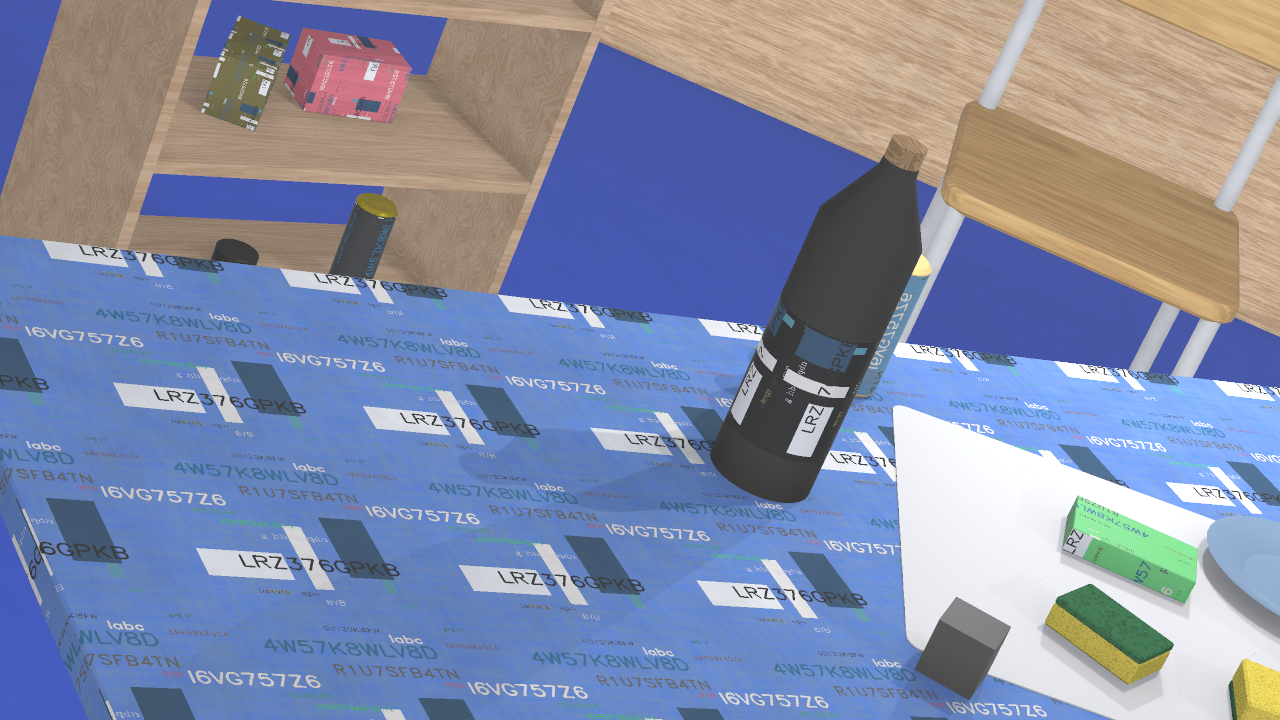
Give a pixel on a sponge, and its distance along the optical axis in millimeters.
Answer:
(1109,633), 2408 millimeters

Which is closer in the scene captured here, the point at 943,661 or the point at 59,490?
the point at 59,490

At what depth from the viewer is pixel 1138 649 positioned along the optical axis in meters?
2.402

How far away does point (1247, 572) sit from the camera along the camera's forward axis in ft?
8.718

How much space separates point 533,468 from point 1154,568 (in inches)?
22.17

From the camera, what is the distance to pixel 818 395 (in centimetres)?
240.9

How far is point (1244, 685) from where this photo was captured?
2.421m

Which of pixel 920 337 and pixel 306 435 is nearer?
pixel 306 435

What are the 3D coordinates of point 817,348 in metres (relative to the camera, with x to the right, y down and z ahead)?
(0.140, -0.009, 2.390)

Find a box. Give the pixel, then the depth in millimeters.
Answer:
[1131, 549], 2565 millimeters

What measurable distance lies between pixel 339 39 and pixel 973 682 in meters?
1.579

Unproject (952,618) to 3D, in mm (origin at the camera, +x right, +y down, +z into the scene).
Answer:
(235, 194, 2288)

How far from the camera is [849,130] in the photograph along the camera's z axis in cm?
546.9

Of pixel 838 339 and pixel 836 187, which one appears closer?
pixel 838 339

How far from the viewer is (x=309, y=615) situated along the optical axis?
2.057m

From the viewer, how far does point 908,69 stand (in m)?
5.405

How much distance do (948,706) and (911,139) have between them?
442mm

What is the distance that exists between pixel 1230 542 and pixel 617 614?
2.345 ft

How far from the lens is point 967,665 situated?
2.281 meters
